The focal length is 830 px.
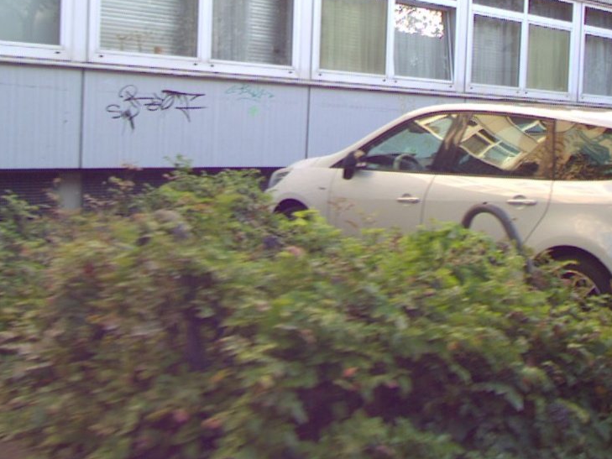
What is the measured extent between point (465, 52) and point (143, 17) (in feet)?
19.4

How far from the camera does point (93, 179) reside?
9.59m

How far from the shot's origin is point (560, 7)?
15526 mm

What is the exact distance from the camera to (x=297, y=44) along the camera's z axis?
36.9ft

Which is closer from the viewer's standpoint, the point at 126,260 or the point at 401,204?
the point at 126,260

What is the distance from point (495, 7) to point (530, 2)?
3.20 feet

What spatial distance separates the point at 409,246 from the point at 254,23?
6228mm

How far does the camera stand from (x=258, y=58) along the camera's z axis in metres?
11.1

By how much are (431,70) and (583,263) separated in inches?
323

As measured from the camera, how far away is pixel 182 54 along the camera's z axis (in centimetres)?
1005

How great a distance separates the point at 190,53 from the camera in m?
10.3

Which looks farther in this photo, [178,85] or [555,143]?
[178,85]

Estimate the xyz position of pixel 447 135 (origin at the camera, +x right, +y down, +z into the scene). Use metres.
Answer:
(1.09, -0.70, 6.48)

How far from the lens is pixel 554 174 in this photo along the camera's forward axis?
5.84m

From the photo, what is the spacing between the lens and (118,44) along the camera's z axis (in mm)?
9689

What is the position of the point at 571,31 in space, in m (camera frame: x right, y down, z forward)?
(4.95, -3.57, 15.64)

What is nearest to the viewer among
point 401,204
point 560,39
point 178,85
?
point 401,204

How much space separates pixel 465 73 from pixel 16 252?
30.9 ft

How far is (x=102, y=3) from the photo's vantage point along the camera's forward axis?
931 cm

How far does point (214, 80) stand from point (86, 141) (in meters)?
1.89

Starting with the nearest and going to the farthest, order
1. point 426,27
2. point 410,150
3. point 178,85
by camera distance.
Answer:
1. point 410,150
2. point 178,85
3. point 426,27

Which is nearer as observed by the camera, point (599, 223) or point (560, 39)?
point (599, 223)

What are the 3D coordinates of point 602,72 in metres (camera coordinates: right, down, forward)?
(5.83, -3.00, 16.63)
